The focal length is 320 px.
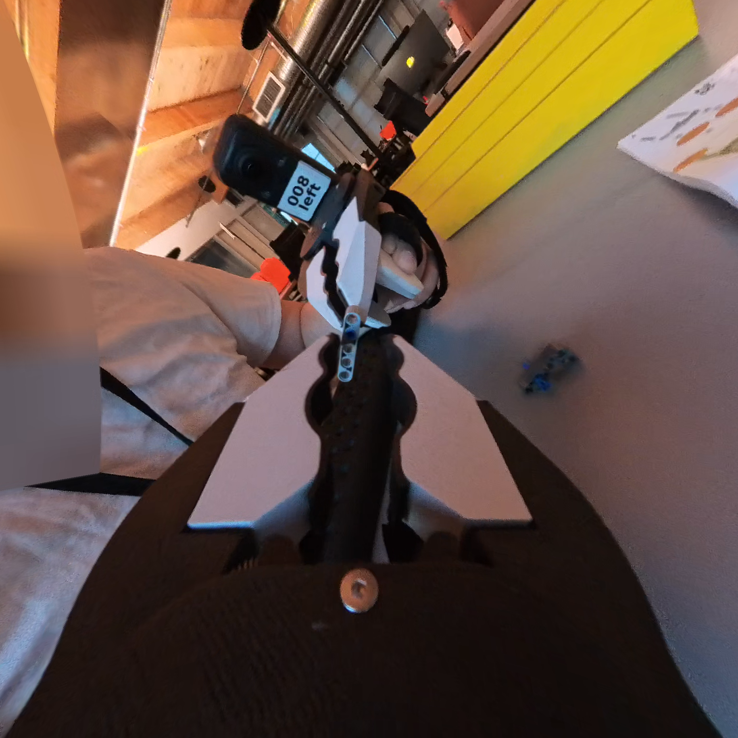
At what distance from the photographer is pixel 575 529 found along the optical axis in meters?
0.06

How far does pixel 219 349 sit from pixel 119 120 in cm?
359.9

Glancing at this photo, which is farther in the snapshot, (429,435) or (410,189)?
(410,189)

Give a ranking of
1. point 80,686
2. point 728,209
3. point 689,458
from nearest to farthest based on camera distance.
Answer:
point 80,686, point 689,458, point 728,209

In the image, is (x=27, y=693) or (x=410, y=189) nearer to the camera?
(x=27, y=693)

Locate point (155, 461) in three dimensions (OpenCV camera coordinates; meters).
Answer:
(-0.178, 0.078, 0.271)

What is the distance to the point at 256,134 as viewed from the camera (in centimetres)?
21.2

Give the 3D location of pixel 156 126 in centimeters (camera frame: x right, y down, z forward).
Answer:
(-297.0, -339.6, 446.4)

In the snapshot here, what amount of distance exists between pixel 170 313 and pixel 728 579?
1.326ft

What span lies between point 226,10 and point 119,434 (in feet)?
21.91

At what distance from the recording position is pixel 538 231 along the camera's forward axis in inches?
10.91

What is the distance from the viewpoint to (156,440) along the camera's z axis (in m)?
0.28

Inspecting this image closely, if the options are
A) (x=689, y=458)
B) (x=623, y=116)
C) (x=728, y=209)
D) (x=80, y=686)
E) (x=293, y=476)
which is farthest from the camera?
(x=623, y=116)

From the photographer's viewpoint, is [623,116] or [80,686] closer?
[80,686]

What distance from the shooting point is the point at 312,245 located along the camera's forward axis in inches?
9.51

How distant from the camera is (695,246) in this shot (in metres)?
0.16

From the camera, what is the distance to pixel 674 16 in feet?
0.86

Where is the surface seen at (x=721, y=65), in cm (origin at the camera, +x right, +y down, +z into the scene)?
(24.6, -21.1, 22.6)

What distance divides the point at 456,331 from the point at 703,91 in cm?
22.6

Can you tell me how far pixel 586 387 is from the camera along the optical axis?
6.30 inches

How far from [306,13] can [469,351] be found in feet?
23.36

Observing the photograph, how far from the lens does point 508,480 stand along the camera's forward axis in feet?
0.24

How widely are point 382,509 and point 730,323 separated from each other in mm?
194
